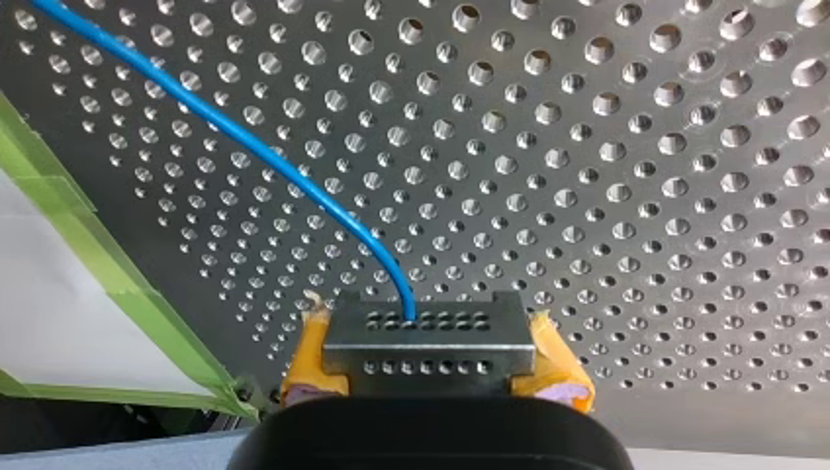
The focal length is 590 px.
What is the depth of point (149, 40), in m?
0.237
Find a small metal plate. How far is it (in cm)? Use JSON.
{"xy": [451, 355], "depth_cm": 11.1}
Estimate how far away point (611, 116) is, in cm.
21.0
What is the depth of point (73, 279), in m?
0.386
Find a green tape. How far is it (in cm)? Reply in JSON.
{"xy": [30, 163], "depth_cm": 31.0}
